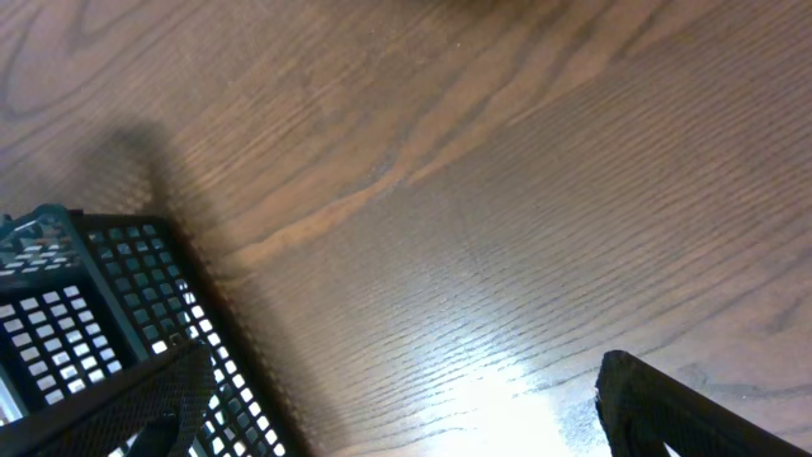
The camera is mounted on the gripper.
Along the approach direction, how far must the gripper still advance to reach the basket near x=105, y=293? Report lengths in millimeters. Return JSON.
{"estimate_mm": 138}

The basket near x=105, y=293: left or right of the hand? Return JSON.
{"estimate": "left"}

